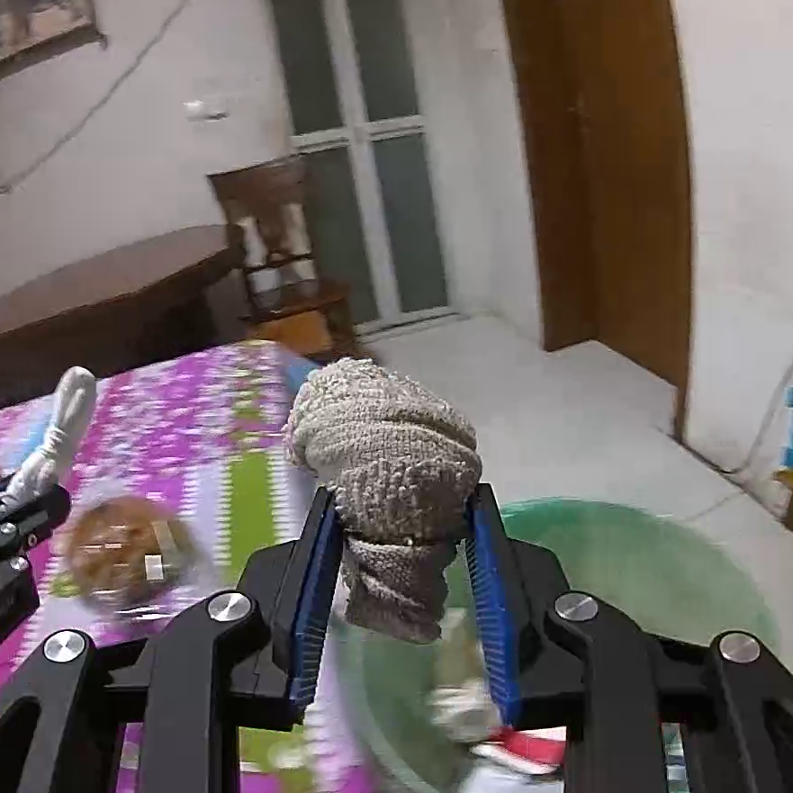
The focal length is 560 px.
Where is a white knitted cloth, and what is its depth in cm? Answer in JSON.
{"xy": [391, 447], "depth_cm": 10.9}
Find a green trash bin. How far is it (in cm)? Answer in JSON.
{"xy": [601, 545], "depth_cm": 36.2}
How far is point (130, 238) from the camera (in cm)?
272.5
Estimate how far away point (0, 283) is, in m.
2.567
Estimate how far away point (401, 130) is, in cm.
301.1
